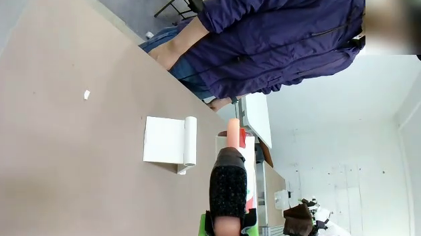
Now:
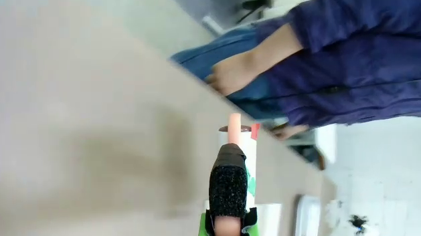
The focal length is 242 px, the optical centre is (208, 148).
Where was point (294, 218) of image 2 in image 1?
hidden
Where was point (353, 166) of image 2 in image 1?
[302, 161]
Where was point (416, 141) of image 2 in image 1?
[360, 130]
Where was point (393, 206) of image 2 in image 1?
[347, 193]
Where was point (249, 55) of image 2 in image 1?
[171, 42]
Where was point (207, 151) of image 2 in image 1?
[141, 91]
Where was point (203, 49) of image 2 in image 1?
[142, 47]
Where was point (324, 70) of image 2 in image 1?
[228, 45]
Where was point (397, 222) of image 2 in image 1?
[354, 207]
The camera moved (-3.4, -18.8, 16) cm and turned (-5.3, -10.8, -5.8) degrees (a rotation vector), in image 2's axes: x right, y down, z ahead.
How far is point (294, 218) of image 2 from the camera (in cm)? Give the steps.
Match in image 1: hidden, so can't triangulate
Estimated depth ≈ 70.7 cm
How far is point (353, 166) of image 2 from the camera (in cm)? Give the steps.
Match in image 1: (302, 161)
Lens distortion: too large to triangulate
Estimated depth ≈ 316.1 cm
